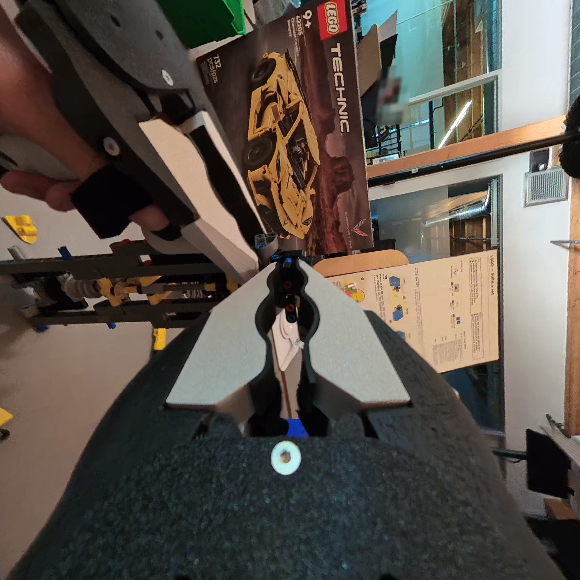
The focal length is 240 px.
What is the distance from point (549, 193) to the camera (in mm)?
2944

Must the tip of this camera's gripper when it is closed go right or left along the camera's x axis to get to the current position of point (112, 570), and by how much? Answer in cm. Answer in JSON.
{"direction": "left", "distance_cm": 2.6}

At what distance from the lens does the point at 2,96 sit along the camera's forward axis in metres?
0.088

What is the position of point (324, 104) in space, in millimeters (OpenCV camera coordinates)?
(58, -307, 403)

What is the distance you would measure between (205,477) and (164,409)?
23 mm

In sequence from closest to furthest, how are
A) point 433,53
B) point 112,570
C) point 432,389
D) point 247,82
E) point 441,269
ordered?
point 112,570
point 432,389
point 247,82
point 441,269
point 433,53

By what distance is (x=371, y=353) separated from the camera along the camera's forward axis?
0.254 feet

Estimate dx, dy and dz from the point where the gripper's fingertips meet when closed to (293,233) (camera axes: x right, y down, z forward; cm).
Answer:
(0.9, -10.4, 35.7)

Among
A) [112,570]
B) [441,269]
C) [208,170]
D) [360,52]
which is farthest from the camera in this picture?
[360,52]

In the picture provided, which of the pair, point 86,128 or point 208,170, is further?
point 208,170

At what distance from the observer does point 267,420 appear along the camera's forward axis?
0.399m

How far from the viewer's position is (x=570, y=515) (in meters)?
3.350

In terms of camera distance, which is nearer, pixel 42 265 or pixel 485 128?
pixel 42 265

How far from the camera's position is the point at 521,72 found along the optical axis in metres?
2.751

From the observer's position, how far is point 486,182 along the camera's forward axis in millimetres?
3348

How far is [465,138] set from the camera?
3665 millimetres

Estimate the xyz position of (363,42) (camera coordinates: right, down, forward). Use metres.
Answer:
(0.515, -1.724, 1.697)

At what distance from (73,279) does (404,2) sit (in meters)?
4.977

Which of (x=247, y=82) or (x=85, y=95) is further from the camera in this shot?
(x=247, y=82)

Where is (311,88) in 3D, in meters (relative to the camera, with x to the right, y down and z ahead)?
(0.035, -0.330, 0.399)

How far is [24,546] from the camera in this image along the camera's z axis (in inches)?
7.43

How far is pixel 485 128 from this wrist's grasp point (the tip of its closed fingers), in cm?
455.9

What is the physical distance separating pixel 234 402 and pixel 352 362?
36mm

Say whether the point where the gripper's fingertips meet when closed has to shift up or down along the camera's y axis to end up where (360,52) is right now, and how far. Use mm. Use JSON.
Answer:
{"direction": "up", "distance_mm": 1684}

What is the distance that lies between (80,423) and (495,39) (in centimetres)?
482.1

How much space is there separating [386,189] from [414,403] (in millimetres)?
3996

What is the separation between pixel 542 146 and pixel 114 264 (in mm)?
1859
